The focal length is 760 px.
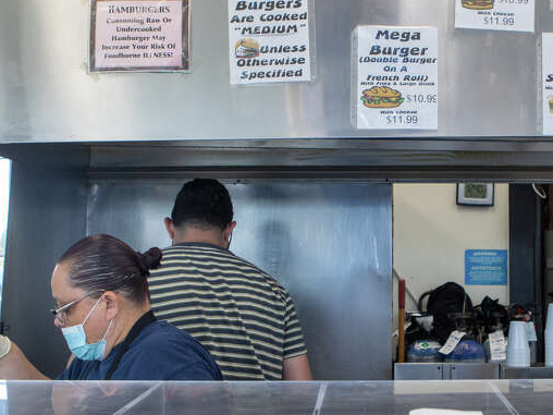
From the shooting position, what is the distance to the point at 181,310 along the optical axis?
2.27 m

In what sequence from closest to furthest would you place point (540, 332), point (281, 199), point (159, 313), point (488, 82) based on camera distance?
point (488, 82) < point (159, 313) < point (281, 199) < point (540, 332)

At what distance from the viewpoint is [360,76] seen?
1.81 meters

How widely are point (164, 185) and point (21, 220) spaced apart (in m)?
0.73

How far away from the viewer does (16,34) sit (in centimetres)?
194

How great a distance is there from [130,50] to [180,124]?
0.72ft

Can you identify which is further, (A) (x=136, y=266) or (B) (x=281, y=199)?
(B) (x=281, y=199)

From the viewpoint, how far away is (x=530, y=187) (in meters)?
5.97

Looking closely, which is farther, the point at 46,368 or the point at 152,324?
the point at 46,368

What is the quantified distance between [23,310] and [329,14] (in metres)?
1.33

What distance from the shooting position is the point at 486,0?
177cm

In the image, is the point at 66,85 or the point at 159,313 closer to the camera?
the point at 66,85

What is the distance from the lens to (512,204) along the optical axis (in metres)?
6.03

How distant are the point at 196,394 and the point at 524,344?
2659 mm

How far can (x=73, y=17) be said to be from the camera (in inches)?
76.1

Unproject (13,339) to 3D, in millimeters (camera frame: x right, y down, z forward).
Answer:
(-786, 399, 2413)

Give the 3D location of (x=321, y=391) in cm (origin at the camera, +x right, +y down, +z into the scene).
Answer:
(8, 32, 130)

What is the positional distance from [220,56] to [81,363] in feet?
3.02

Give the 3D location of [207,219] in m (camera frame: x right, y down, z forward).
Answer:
(-0.21, 0.04, 2.44)

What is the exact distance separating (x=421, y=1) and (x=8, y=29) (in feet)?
3.33

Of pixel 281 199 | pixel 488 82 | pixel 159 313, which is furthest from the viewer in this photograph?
pixel 281 199

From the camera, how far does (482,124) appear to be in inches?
69.8

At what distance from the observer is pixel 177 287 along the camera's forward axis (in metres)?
2.30
